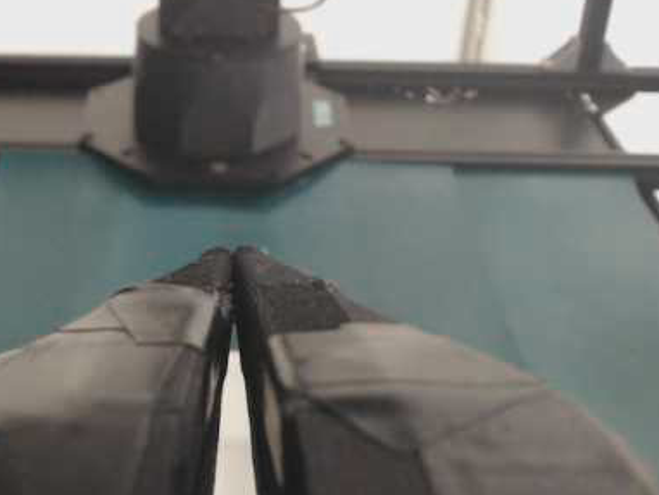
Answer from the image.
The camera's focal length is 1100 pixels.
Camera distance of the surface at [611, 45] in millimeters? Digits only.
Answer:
952
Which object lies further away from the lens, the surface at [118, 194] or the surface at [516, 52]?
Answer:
surface at [516, 52]
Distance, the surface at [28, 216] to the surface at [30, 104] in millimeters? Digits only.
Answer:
176
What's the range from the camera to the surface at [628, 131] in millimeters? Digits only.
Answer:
988
